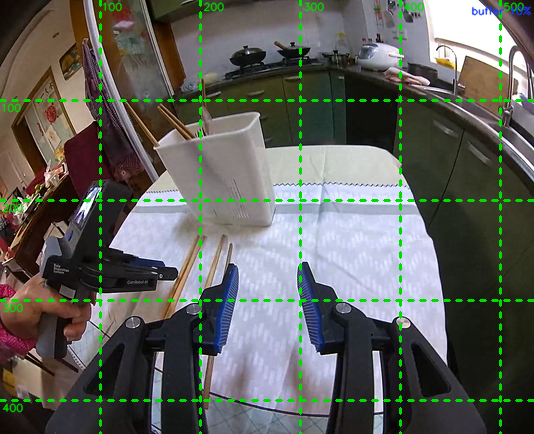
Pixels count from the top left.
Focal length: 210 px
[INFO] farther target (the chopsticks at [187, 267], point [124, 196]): The chopsticks at [187, 267].
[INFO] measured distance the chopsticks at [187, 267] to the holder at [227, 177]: 14.7 cm.
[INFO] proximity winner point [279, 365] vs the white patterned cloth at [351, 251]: Point [279, 365].
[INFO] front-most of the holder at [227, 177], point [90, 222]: Point [90, 222].
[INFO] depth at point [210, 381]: 17.0 cm.
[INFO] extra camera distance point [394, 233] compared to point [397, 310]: 6.9 cm.
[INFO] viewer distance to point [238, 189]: 26.1 cm.
